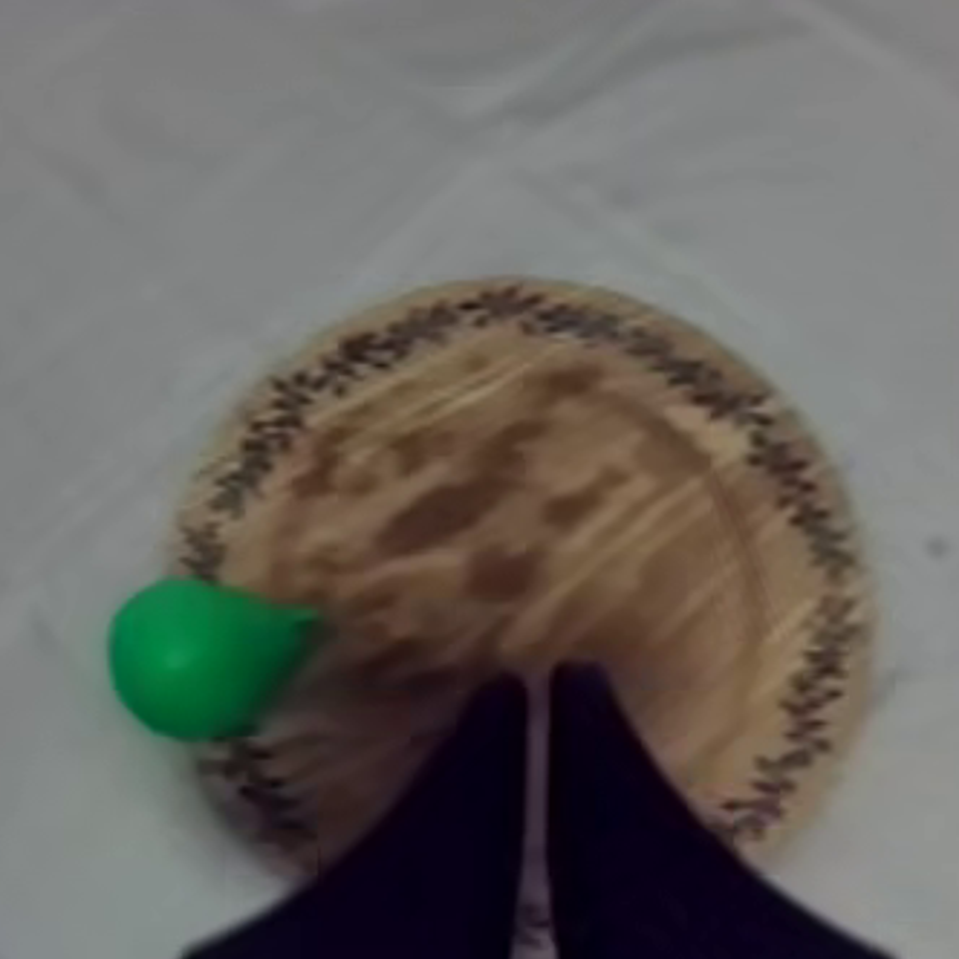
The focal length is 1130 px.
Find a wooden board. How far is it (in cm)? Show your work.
Pixel: (518, 480)
Edge pixels: (224, 580), (859, 559)
Size in pixels = √((859 − 224)² + (580 − 559)²) = 635 px
Physical size ≈ 28.0 cm
Distance = focal length × physical size / size in pixels = 1130 × 28.0 / 635 = 49.8 cm
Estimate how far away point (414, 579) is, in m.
0.483
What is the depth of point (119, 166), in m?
0.554
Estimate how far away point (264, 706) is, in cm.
44.0
